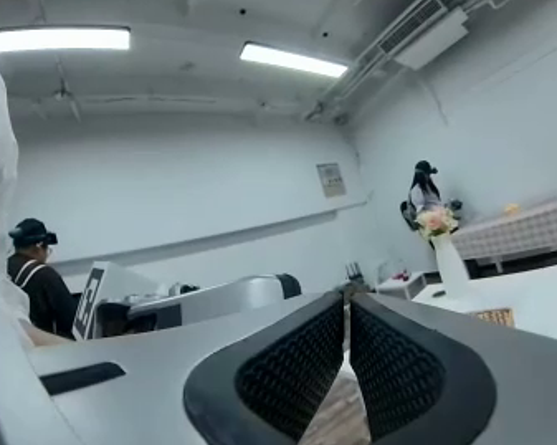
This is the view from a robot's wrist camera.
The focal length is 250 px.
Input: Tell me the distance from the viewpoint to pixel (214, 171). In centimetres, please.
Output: Looks like 305.4 cm.
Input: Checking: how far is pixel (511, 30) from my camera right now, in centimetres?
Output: I'd estimate 138.6 cm.
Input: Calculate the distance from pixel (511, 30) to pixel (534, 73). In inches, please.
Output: They're about 23.0 in apart.
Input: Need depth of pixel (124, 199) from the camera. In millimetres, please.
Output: 2630 mm from the camera.
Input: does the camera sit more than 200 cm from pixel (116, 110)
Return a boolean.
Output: true
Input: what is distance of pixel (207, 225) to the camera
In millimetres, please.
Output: The camera is 2944 mm from pixel (207, 225).
